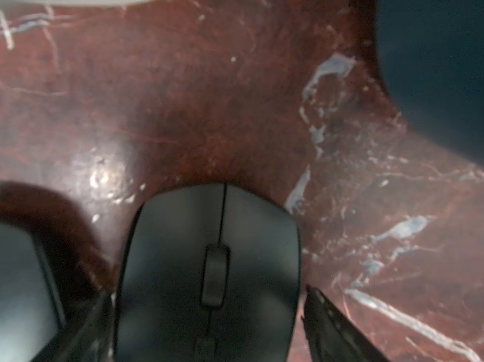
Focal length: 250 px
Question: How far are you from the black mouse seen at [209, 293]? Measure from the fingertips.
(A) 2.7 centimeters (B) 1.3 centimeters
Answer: A

